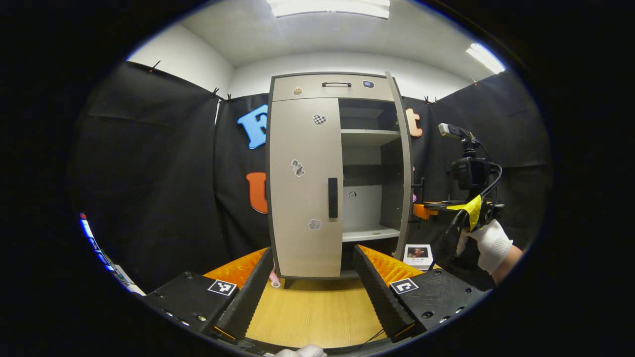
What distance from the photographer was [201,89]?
0.709 meters

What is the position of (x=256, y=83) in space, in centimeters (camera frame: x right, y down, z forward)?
(-57.6, -109.1, 121.0)

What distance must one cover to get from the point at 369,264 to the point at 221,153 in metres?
1.149

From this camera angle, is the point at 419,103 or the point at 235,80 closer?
the point at 419,103

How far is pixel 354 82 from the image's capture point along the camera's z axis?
0.509 m

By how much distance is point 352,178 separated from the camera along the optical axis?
787 mm

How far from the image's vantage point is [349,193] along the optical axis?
788 mm

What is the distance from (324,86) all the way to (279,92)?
0.177 metres

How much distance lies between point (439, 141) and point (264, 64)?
75.41 inches

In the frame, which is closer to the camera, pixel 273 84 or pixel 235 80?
pixel 273 84

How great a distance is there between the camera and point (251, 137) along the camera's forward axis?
0.980 m

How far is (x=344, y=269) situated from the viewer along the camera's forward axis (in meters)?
0.624

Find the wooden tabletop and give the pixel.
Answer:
[312, 312]

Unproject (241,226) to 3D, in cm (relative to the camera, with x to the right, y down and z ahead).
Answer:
(-52.2, 36.8, 99.6)

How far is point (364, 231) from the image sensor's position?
64.5cm

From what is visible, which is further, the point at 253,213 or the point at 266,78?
the point at 266,78

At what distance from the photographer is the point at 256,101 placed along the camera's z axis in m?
0.978

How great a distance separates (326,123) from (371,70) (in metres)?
1.287
